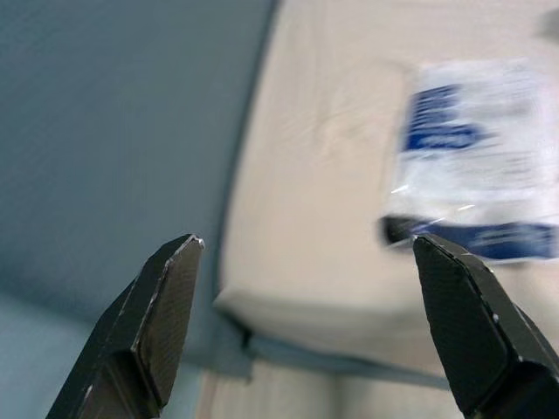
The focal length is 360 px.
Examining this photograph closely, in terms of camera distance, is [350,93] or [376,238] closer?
[376,238]

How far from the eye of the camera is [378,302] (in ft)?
1.293

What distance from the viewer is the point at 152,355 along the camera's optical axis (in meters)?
0.072

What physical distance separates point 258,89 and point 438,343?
0.626m

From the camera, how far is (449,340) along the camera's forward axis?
0.086 meters

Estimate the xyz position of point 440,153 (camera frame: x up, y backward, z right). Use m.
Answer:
(0.072, -0.458, 0.204)

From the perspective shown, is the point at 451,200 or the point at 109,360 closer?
the point at 109,360

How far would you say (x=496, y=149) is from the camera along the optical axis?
43.3 centimetres

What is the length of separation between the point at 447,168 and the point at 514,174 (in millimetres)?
70

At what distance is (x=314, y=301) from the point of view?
41.1cm

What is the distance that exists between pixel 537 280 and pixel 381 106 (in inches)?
12.57

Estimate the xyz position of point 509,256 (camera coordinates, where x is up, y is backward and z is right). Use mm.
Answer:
(-46, -356, 228)

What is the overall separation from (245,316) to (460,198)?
296 millimetres

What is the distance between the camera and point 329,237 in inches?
17.63

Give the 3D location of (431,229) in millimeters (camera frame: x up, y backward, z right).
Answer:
(-22, -410, 171)

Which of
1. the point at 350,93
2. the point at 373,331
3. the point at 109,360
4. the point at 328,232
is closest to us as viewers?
the point at 109,360

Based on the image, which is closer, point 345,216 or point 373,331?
point 373,331

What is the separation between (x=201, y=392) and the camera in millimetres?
728

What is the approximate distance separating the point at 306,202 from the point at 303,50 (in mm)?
367

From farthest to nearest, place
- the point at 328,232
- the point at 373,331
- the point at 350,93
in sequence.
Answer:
the point at 350,93
the point at 328,232
the point at 373,331

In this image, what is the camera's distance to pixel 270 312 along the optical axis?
17.09 inches

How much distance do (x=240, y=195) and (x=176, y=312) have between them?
43.9 centimetres

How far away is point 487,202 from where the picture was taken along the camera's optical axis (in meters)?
0.401
